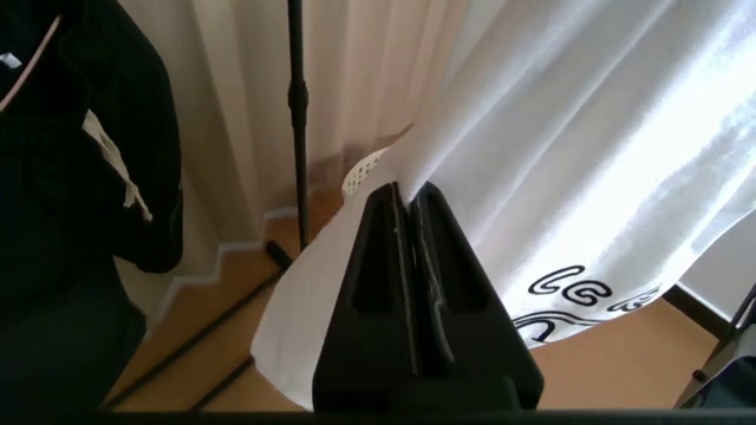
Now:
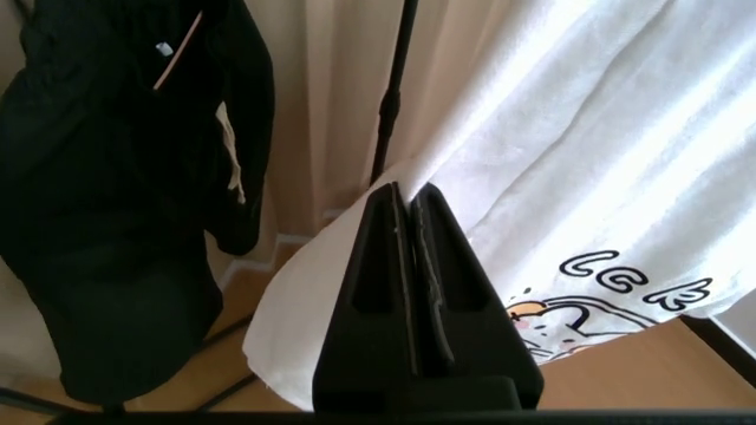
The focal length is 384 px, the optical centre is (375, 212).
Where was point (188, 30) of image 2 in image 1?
[43, 37]
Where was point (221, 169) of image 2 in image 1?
[108, 188]
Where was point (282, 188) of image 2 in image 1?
[212, 195]
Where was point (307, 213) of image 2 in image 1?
[244, 217]
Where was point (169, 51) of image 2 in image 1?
[16, 62]
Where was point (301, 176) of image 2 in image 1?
[229, 180]
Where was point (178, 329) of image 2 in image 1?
[94, 364]
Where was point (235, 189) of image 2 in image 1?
[135, 206]
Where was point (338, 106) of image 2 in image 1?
[254, 104]
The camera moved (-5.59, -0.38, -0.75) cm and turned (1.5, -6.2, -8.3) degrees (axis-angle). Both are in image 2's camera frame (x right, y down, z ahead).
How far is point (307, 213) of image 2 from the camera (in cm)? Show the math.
In image 1: (244, 217)
Lens distortion: small
Without the rotation = (244, 217) rotated by (-1.5, 6.2, 8.3) degrees = (289, 211)
Shift in x = 289 − 307 = -18 px
Pixels from centre = 289 − 375 = -86 px
Depth = (focal length × move right − pixels from centre × move ahead) / shift = (384 × (-5.59) − (-86) × (-0.75)) / (-18) = (-2146.56 − 64.5) / (-18) = -2211.06 / (-18) = 122.8 cm
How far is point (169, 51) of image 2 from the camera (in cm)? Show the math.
In image 1: (16, 62)
Lens distortion: small
Without the rotation = (16, 62) rotated by (-1.5, 6.2, 8.3) degrees = (111, 43)
Shift in x = 111 − 169 = -58 px
Pixels from centre = 111 − 375 = -264 px
Depth = (focal length × move right − pixels from centre × move ahead) / shift = (384 × (-5.59) − (-264) × (-0.75)) / (-58) = (-2146.56 − 198) / (-58) = -2344.56 / (-58) = 40.4 cm
